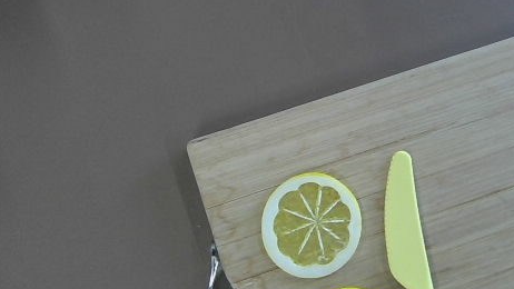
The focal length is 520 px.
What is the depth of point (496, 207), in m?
0.312
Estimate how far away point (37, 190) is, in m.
0.305
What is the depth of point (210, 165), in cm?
29.9
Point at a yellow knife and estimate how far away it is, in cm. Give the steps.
Location: (405, 248)
Opposite edges: (386, 249), (423, 242)
Span in the image = √((423 - 386)² + (249 - 242)²) = 38 px
Actual span ≈ 2.2 cm
Depth = focal length · actual span / span in the image = 520 · 2.2 / 38 = 30.1 cm
